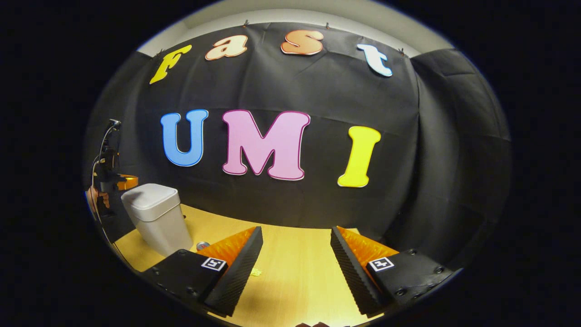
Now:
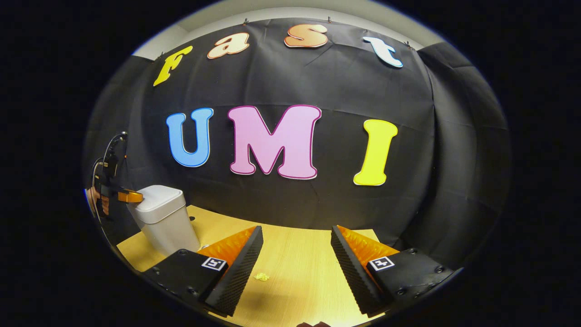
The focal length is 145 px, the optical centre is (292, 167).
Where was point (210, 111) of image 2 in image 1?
[205, 112]
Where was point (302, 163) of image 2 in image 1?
[290, 165]
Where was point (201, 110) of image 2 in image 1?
[196, 111]
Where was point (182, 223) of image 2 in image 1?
[176, 221]
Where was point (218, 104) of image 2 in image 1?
[213, 106]
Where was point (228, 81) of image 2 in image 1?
[224, 84]
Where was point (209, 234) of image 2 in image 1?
[201, 232]
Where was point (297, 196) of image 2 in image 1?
[285, 196]
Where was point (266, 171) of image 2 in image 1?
[256, 172]
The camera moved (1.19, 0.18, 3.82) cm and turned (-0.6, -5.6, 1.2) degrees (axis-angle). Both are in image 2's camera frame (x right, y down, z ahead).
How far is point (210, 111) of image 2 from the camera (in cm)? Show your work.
In image 1: (205, 112)
Lens distortion: too large to triangulate
Estimated depth ≈ 47.5 cm
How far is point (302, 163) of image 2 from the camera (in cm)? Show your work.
In image 1: (290, 165)
Lens distortion: small
Without the rotation = (290, 165) rotated by (0.6, 5.6, -1.2) degrees = (304, 163)
Parallax in x = 304 - 302 = 2 px, too small to triangulate
Estimated depth ≈ 49.2 cm
